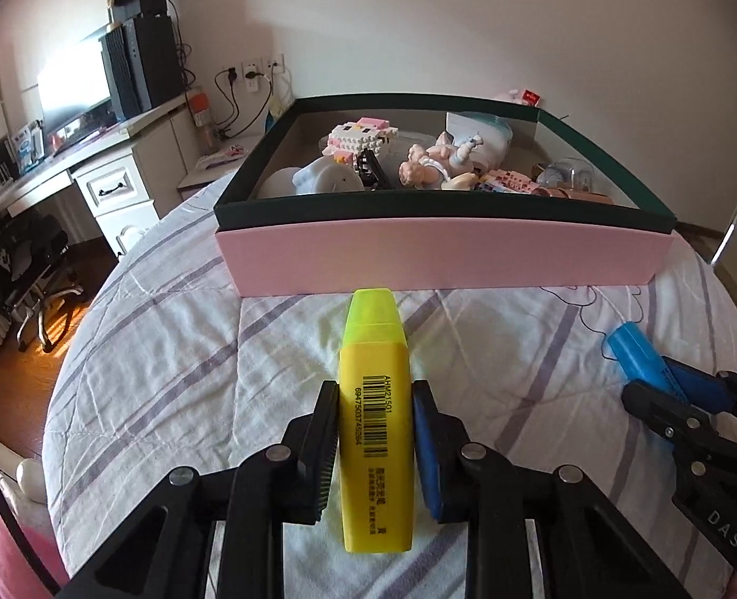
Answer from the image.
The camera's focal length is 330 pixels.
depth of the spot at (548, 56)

94.4 cm

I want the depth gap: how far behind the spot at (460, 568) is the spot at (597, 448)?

2.5 cm

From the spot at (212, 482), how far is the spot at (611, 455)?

15.4 cm

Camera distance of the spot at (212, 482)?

6.7 cm

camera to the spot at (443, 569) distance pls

8.1 cm

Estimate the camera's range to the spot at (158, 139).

80.5 cm

